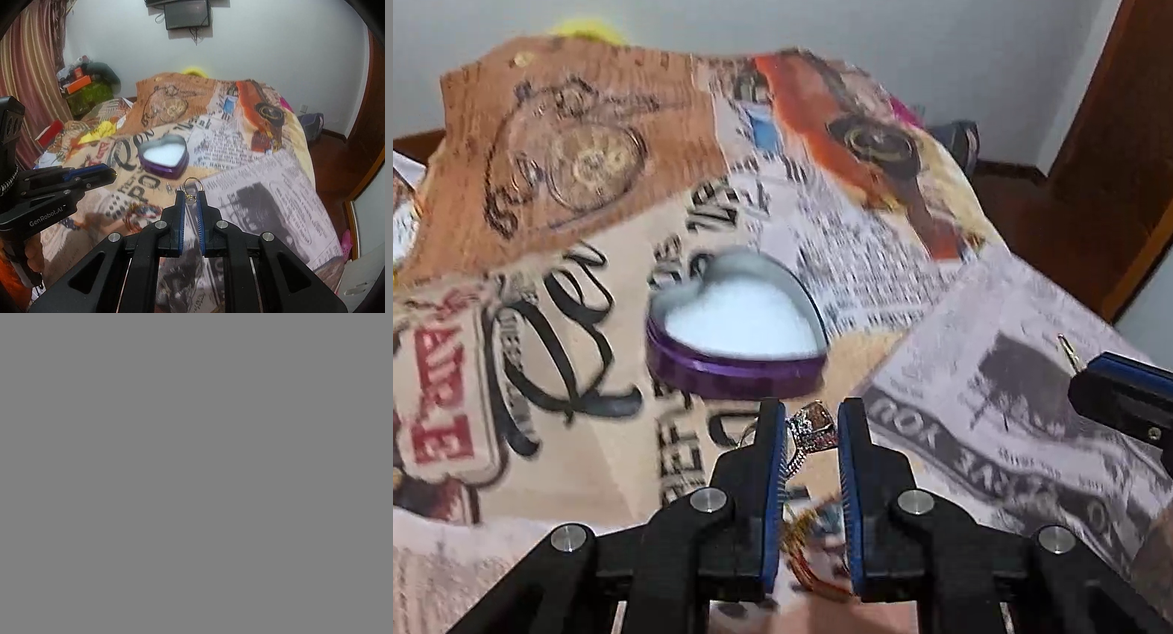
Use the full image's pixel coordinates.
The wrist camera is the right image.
Prompt: How far away does the heart-shaped purple tin at pixel (734, 331) sit from the point where this was shot? [millimeters]
Response: That's 256 mm.

Prompt: Is the point at (953, 301) nearer the camera than the point at (1018, 202), or is it the reverse?
Response: The point at (953, 301), I think.

Prompt: How much distance lies between the point at (963, 137) and the point at (872, 1), point to point? [millimeters]
Response: Straight line: 592 mm.

